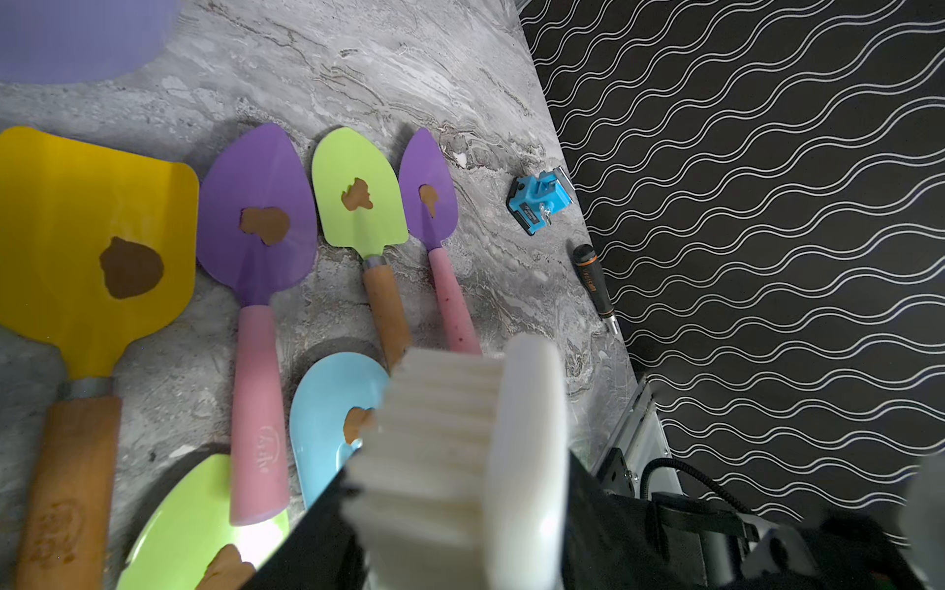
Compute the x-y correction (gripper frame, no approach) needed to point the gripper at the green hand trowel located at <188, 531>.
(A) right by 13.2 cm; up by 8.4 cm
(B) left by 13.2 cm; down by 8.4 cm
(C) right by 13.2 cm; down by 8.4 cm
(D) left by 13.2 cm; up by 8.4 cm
B
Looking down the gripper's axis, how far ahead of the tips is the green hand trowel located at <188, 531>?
2.7 cm
